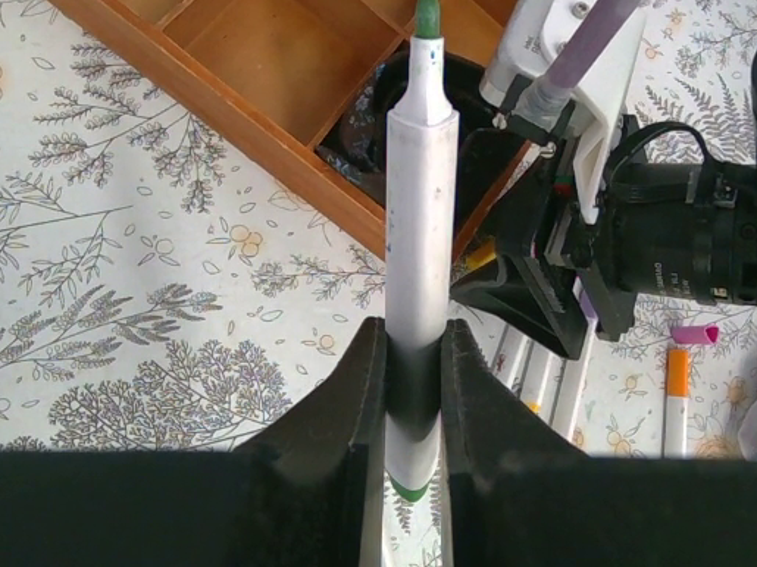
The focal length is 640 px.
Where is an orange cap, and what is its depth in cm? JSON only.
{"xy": [676, 357], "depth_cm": 41.1}
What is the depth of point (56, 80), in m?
0.303
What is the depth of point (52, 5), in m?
0.307
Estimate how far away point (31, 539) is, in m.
0.031
